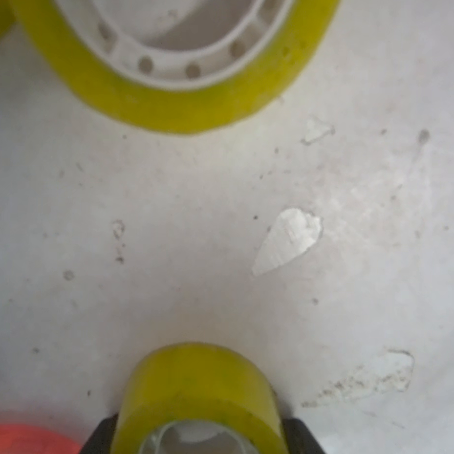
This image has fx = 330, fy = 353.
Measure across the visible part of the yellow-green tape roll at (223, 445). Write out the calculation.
Actual size ≈ 3.9 cm
Opposite edges: (112, 445), (286, 445)
Apparent size = 286 − 112 = 174 px
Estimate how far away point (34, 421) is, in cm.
9.7
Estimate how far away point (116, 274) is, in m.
0.080
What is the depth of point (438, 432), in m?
0.098
